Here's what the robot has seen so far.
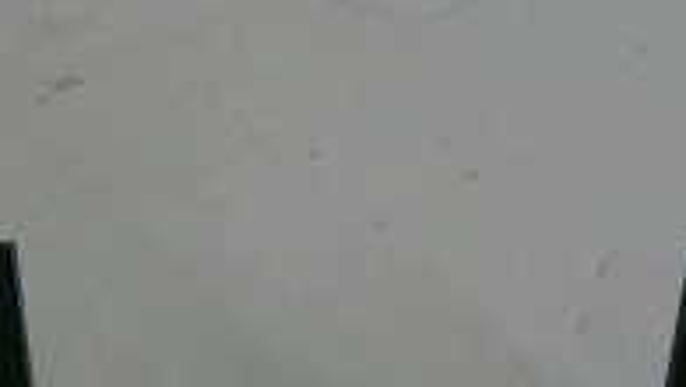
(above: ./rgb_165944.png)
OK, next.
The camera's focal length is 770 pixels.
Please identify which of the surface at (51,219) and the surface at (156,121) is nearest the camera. surface at (51,219)
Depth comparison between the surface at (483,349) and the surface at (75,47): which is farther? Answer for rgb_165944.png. surface at (75,47)
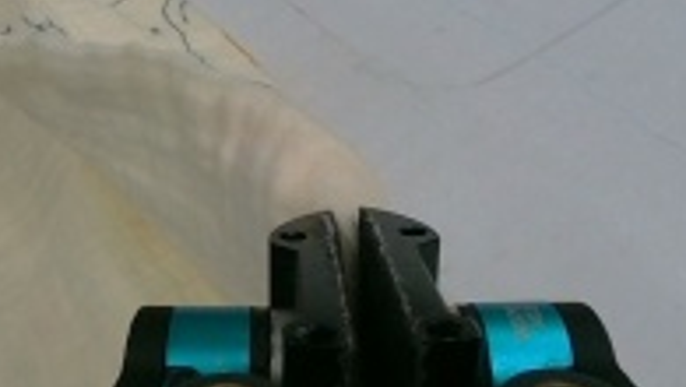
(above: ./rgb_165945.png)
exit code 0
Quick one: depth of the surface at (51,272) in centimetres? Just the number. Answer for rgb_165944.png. 18.2
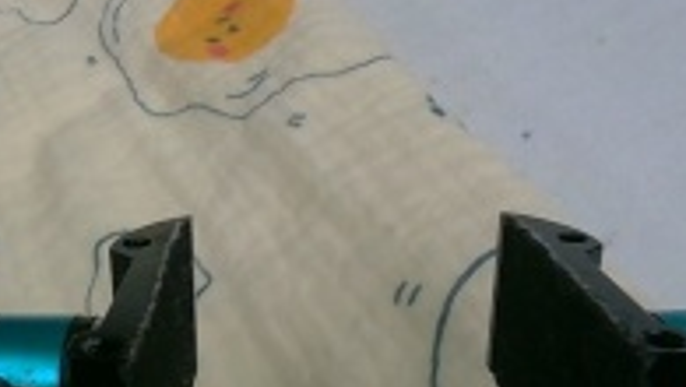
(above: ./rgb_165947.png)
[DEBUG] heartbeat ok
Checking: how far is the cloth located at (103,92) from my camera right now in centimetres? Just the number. 20.0
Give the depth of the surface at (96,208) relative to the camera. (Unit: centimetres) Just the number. 17.7
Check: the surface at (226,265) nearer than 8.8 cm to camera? no
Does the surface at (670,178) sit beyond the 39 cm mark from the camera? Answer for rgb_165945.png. no
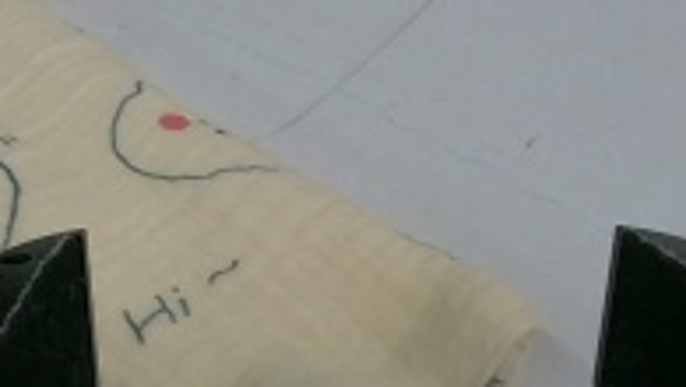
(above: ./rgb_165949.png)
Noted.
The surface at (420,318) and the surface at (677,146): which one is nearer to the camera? surface at (420,318)
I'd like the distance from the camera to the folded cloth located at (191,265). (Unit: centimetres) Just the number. 15.9
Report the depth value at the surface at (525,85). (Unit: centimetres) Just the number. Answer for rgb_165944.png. 24.6
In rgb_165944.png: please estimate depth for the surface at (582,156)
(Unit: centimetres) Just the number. 22.5
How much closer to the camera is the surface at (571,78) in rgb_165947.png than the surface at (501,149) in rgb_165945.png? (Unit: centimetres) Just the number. 2.9
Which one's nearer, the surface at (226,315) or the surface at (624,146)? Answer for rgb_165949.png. surface at (226,315)
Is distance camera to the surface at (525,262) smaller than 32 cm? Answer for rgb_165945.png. yes
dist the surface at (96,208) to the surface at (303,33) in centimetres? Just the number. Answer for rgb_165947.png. 6.3
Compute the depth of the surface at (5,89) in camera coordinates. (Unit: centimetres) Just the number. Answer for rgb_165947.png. 20.7
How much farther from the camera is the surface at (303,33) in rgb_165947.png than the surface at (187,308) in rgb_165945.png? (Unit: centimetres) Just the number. 9.1
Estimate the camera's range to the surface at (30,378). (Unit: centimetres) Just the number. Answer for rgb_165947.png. 7.1
